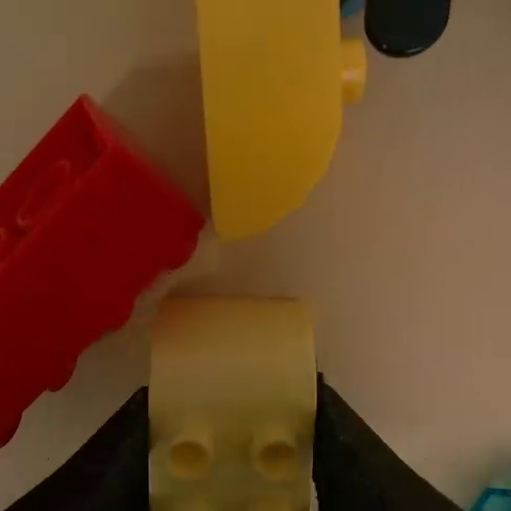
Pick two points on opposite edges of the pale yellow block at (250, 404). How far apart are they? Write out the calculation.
Physical span: about 3.2 cm
Endpoints: (149, 404), (315, 404)
Apparent span = 315 - 149 = 166 px
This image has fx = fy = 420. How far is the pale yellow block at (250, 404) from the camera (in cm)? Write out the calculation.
Depth = focal length * physical span / apparent span = 420 * 3.2 / 166 = 8.1 cm
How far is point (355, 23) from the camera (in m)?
0.09
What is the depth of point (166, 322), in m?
0.09
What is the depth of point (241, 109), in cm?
6.0
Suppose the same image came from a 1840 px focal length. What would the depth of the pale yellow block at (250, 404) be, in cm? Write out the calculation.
Depth = focal length * physical span / apparent span = 1840 * 3.2 / 166 = 35.5 cm
